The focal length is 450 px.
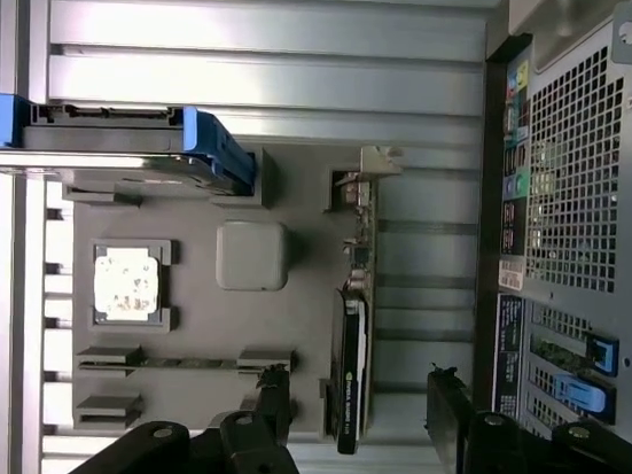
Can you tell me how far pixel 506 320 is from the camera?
311mm

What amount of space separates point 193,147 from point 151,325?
0.630 ft

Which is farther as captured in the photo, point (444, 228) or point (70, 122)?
point (444, 228)

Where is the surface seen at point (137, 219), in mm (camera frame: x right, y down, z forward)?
(-128, -12, 329)

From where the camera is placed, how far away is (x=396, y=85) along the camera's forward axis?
12.96 inches

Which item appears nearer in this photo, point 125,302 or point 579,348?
point 579,348

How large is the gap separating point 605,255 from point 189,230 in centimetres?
25.7

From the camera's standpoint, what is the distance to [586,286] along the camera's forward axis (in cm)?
20.9

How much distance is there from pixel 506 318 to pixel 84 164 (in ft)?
0.898

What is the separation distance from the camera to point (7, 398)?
34.0 centimetres

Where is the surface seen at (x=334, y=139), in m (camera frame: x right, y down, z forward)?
(0.014, -0.071, 0.332)

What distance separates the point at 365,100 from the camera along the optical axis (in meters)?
0.330

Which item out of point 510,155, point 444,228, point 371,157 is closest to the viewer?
point 371,157

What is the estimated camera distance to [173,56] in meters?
0.337

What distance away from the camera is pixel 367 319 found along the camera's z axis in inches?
9.83

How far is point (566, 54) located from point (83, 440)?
41.0 centimetres

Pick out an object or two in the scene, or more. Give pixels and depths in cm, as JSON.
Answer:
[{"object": "card", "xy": [351, 346], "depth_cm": 25.0}, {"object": "hard drive", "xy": [106, 150], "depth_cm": 17.9}]

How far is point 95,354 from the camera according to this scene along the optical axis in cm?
31.0
